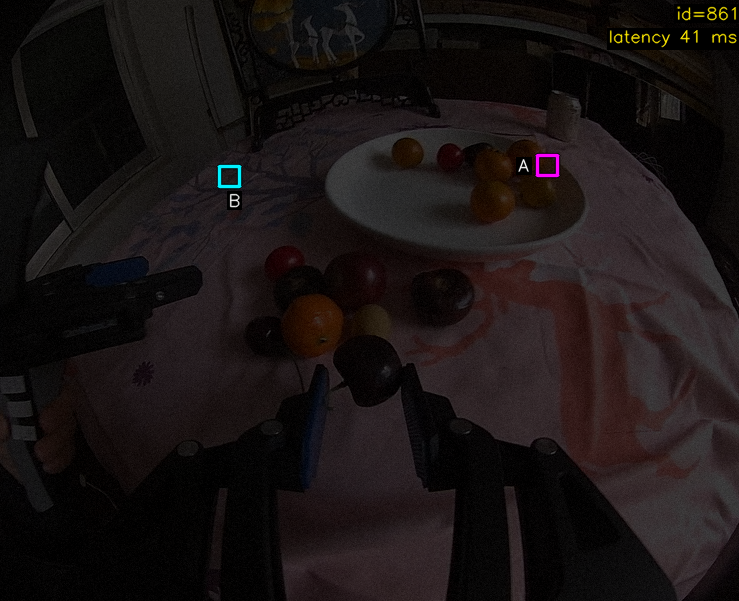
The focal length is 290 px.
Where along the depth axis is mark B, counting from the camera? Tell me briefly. 43.9 cm from the camera.
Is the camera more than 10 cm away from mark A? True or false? True.
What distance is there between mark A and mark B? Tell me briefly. Best guess: 49.1 cm.
